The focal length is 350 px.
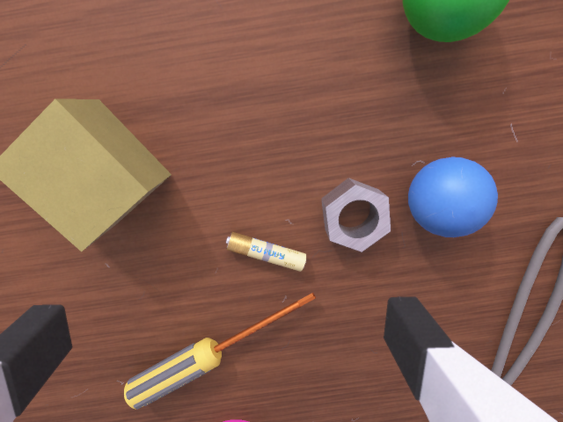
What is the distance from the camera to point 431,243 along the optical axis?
0.20 metres

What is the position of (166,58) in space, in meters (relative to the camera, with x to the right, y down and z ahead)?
(-0.056, -0.074, 0.168)

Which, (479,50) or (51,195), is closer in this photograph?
(51,195)

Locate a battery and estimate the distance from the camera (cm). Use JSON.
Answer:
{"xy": [266, 251], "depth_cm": 18.9}

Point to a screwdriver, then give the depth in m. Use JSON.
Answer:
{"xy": [190, 363], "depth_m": 0.200}

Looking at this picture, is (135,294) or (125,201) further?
(135,294)

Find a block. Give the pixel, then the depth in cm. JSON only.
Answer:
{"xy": [80, 169], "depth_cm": 14.6}

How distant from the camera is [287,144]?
182 mm

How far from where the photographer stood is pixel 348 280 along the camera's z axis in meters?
0.21

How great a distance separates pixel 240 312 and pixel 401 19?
7.12 inches

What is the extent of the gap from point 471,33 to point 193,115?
5.10 inches

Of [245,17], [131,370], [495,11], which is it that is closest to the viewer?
[495,11]

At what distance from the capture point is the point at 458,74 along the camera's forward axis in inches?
6.85

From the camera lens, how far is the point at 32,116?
17.4 cm

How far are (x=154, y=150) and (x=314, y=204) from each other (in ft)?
0.30

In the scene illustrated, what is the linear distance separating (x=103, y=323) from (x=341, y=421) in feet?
0.56

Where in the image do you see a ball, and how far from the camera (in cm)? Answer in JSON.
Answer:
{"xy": [452, 197], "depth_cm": 15.4}

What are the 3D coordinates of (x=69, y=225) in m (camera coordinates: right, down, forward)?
(-0.094, 0.006, 0.153)

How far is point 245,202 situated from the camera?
0.627ft

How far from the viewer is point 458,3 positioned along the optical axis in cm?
13.0

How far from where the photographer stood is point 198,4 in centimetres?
16.1

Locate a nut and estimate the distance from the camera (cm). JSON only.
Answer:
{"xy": [361, 231], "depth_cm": 18.8}
